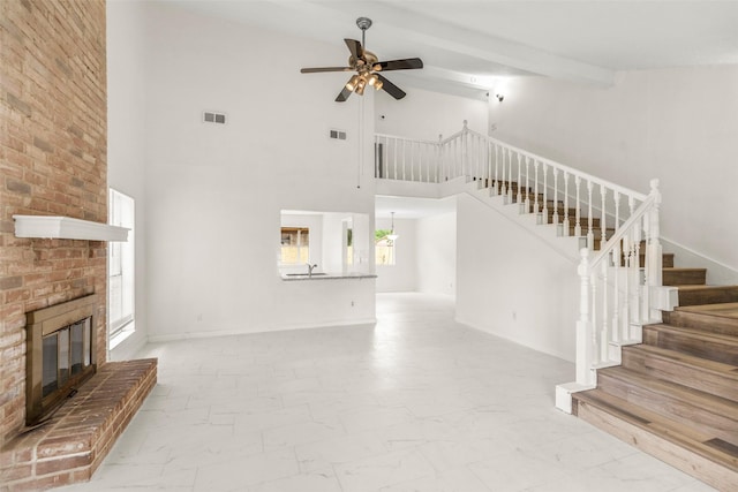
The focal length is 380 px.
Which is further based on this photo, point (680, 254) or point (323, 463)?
point (680, 254)

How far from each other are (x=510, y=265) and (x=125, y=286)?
5.37m

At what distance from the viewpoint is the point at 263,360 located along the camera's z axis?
181 inches

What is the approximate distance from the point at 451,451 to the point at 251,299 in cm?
427

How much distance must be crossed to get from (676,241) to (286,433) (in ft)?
16.7

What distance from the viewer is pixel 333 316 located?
6594 mm

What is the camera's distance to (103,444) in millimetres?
2410

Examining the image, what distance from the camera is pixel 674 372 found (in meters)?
2.89

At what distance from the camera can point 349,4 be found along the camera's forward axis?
14.8 ft

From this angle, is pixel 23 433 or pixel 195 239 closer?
pixel 23 433

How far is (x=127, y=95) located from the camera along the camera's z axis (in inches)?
177

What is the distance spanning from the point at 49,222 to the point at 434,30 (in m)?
4.65

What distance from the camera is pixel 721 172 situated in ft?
14.0

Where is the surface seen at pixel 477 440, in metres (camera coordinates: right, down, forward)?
(0.78, 1.40, 2.69)

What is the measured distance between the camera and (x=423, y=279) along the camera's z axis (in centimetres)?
1177

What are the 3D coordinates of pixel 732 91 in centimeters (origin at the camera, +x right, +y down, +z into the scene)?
(403, -171, 416)

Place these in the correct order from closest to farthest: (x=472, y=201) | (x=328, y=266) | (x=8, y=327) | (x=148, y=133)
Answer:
(x=8, y=327) → (x=148, y=133) → (x=472, y=201) → (x=328, y=266)

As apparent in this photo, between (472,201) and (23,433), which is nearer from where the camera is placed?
(23,433)

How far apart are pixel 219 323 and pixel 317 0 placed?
183 inches

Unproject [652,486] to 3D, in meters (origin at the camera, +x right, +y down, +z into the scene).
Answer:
(1.65, 1.40, 2.18)

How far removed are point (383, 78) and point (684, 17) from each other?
10.0ft

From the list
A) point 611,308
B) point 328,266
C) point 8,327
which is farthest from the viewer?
point 328,266

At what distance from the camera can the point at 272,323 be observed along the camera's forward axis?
6141 mm
